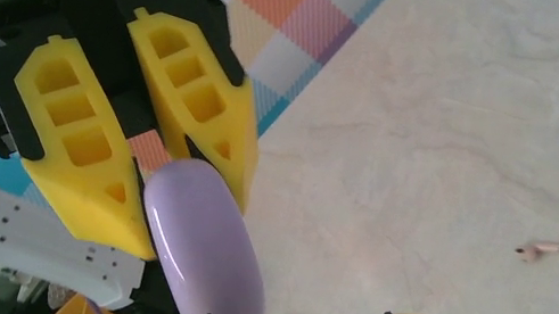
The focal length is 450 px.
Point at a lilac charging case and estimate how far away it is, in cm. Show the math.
Location: (205, 249)
Edges: (164, 269), (249, 240)
Size in pixels = √((249 − 164)² + (269 − 240)²) = 90 px
True size ≈ 2.1 cm
Distance = focal length × true size / size in pixels = 450 × 2.1 / 90 = 10.5 cm
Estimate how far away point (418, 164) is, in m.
0.472
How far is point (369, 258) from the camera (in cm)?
46.4
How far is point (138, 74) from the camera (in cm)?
16.4
